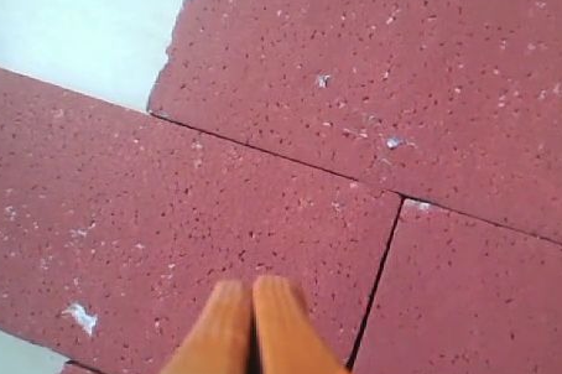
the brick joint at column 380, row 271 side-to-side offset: right: 55 mm
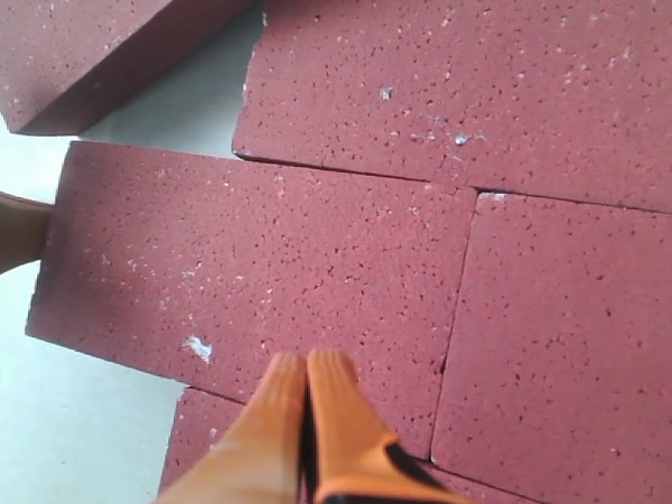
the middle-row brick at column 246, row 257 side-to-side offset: left: 31 mm
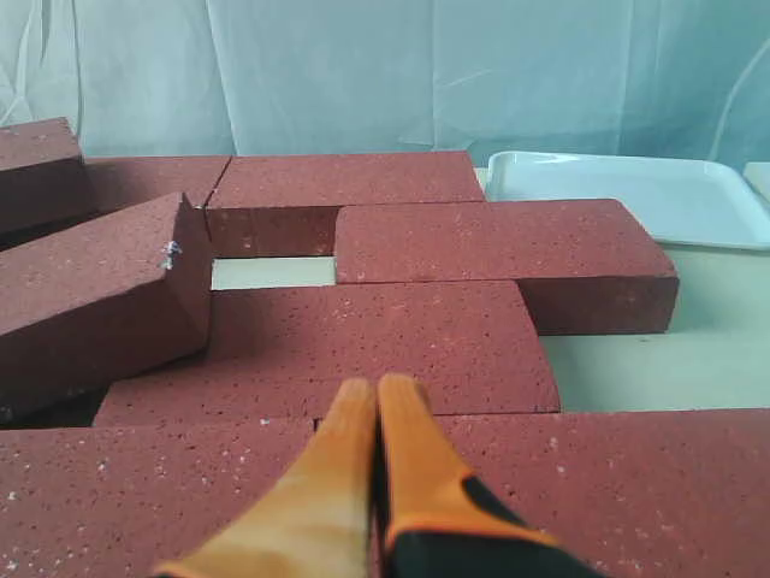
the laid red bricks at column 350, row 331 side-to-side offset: left: 17 mm
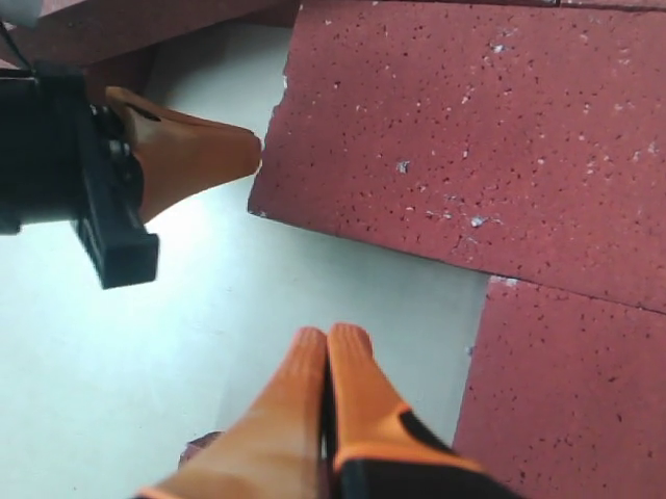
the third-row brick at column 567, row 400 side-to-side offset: right: 94 mm
